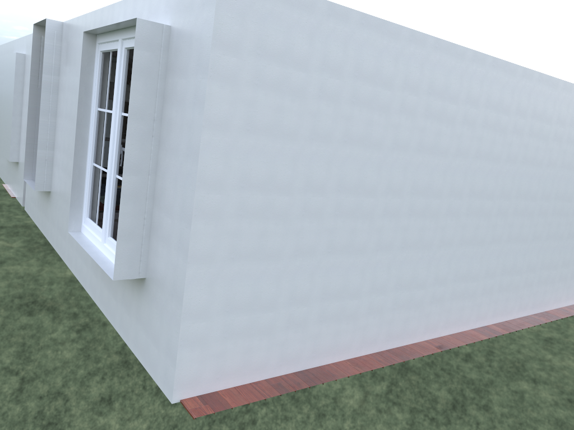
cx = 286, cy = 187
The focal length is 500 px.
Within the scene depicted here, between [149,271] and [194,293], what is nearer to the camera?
[194,293]

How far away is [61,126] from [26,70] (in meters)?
3.17

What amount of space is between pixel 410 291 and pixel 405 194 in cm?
103

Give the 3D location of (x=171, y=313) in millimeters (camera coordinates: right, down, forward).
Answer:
(-831, 914, 3580)

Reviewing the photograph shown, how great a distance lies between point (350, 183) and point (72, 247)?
11.9 feet

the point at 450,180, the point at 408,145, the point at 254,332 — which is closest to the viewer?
the point at 254,332

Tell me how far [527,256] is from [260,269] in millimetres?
4017

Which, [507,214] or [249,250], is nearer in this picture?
[249,250]

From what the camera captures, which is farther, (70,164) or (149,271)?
(70,164)

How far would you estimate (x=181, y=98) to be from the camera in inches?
140

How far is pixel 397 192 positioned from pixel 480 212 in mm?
1415

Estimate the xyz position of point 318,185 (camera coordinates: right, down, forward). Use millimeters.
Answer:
(249, -13, 3965)

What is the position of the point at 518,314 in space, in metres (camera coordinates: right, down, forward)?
(2.95, 1.62, 6.32)

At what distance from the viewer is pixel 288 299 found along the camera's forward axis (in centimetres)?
400

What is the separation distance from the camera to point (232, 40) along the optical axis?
3.30 metres

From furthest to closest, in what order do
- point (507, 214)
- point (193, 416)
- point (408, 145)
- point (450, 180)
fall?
1. point (507, 214)
2. point (450, 180)
3. point (408, 145)
4. point (193, 416)

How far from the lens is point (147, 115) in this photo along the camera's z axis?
12.4 feet

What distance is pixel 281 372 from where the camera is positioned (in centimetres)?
410

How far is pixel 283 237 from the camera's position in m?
3.86

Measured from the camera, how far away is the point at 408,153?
4.53 metres

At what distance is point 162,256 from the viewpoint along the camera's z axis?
12.3ft

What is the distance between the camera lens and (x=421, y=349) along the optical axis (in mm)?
4996

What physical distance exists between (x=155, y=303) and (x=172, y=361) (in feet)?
1.61
